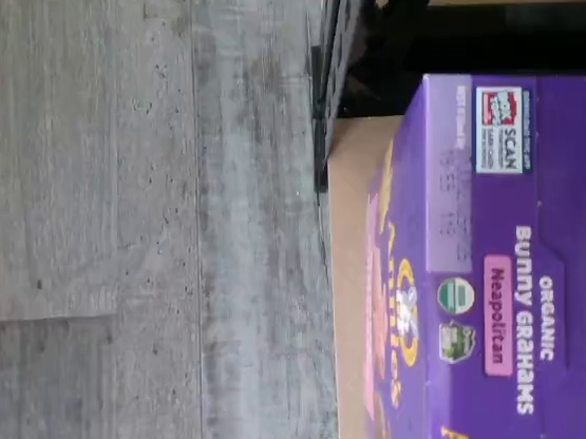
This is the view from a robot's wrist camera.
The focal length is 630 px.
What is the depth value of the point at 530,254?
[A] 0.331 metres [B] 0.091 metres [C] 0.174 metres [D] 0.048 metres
C
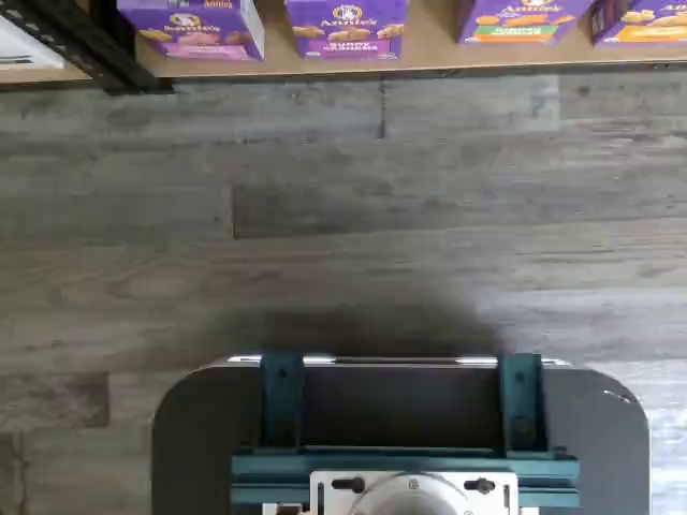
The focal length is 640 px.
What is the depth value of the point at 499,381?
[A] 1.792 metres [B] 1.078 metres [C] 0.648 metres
C
